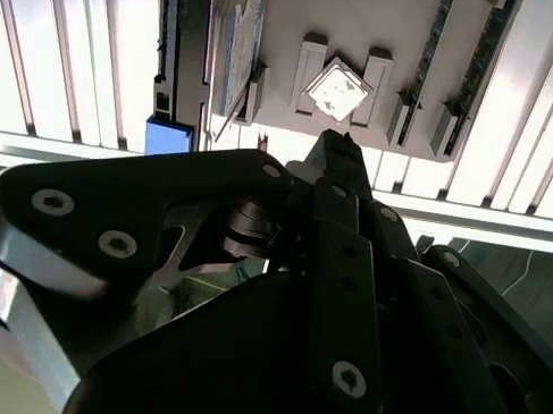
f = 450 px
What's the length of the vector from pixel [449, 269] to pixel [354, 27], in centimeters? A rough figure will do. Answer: Somewhere around 24 centimeters.
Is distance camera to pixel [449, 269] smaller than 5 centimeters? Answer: No.
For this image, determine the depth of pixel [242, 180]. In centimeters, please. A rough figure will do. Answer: Maybe 10 centimeters.
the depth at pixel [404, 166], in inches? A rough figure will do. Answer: 15 inches, roughly.
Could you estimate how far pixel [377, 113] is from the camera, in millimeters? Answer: Roughly 336 millimeters from the viewpoint.
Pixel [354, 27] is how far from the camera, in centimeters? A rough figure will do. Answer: 31 centimeters or so.
